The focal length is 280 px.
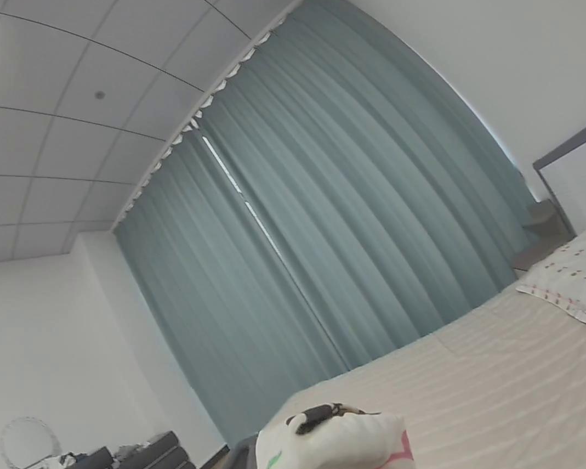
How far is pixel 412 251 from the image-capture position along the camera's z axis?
178.3 cm

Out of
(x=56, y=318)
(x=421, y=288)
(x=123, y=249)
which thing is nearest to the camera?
(x=421, y=288)

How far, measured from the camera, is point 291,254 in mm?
2128

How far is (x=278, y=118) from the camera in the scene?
85.51 inches

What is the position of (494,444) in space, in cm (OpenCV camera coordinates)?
(44.7, 40.9, 42.7)

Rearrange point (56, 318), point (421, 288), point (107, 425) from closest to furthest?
point (421, 288) < point (107, 425) < point (56, 318)

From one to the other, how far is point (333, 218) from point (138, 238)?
217.6cm

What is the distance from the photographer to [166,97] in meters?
2.196

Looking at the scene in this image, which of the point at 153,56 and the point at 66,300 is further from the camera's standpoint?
the point at 66,300

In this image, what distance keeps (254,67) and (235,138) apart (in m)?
0.633

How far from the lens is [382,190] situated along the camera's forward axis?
1863mm

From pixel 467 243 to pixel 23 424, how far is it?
11.966 ft

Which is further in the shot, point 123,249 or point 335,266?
point 123,249

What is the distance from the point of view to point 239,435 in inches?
90.21

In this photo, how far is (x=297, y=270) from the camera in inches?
82.76

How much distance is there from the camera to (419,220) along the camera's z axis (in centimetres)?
177.1

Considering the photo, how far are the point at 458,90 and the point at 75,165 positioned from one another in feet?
9.552

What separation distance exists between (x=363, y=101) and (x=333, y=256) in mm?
1088

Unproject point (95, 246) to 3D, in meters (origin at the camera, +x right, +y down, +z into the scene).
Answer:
(-2.228, 0.048, 2.770)

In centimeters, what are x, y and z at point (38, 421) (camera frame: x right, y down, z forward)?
(-217.3, 149.1, 147.8)

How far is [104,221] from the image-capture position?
9.520 ft

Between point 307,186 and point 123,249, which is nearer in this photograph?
point 307,186

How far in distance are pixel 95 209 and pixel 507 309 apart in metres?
3.479
